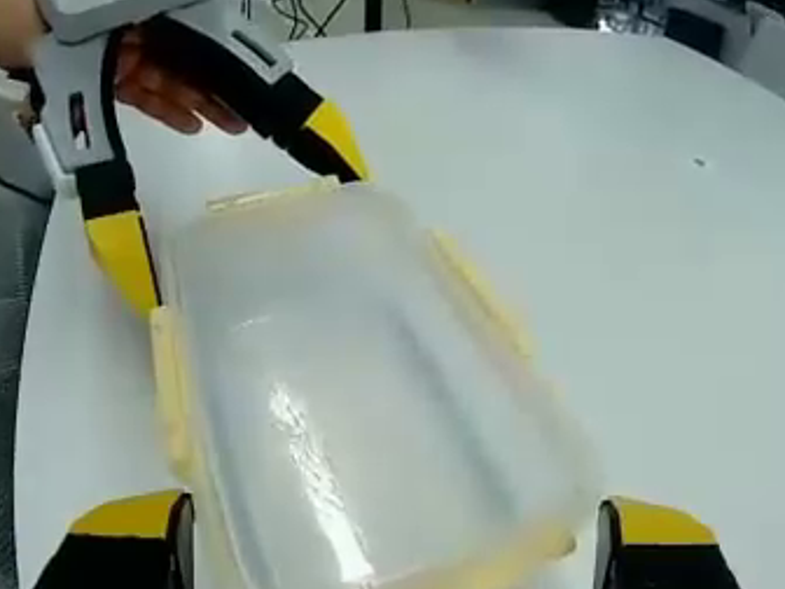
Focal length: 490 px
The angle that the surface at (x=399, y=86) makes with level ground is 0 deg.
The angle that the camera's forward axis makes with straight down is 46 deg.
